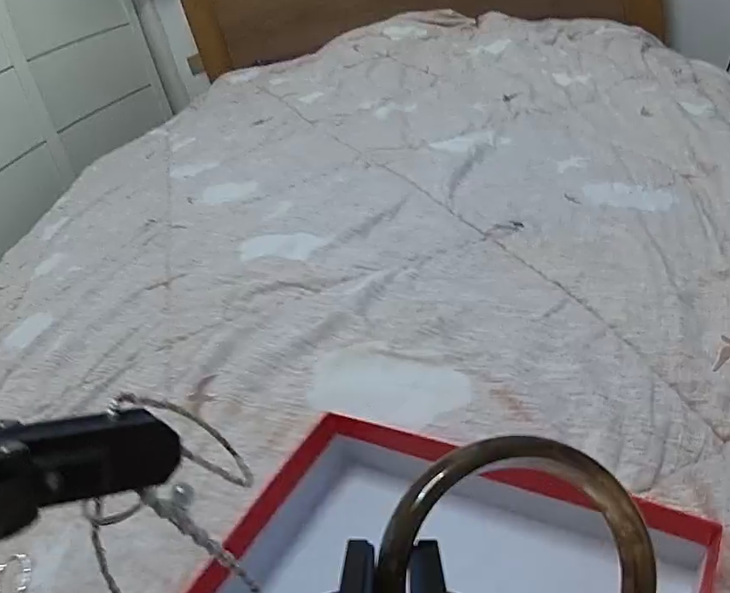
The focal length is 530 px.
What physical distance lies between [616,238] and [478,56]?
0.796 m

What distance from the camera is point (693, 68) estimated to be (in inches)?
32.31

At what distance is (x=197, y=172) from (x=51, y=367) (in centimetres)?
54.0

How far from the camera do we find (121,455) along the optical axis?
119 millimetres

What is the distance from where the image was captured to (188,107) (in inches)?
59.68

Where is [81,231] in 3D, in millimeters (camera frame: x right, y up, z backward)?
(-529, 148, -887)

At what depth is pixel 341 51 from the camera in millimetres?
1302

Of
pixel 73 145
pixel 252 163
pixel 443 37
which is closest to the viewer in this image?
pixel 252 163

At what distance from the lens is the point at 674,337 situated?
11.69 inches

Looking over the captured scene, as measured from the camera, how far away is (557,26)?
1.100 meters

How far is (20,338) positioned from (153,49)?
69.78 inches

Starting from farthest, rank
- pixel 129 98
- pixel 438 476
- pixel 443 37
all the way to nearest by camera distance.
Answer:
pixel 129 98
pixel 443 37
pixel 438 476

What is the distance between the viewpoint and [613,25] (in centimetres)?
105.8

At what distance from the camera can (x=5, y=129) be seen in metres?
1.298

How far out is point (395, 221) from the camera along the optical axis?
541 millimetres

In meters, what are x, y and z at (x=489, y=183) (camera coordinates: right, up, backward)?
(0.138, 0.133, -0.578)

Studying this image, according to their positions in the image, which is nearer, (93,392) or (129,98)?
(93,392)

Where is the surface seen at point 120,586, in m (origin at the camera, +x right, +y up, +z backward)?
(-0.149, -0.162, -0.250)

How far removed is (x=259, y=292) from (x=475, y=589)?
33.9 cm

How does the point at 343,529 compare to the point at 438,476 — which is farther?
the point at 343,529

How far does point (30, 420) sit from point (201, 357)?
0.199m

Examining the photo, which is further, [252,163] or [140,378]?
[252,163]

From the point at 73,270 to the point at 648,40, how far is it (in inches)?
48.57
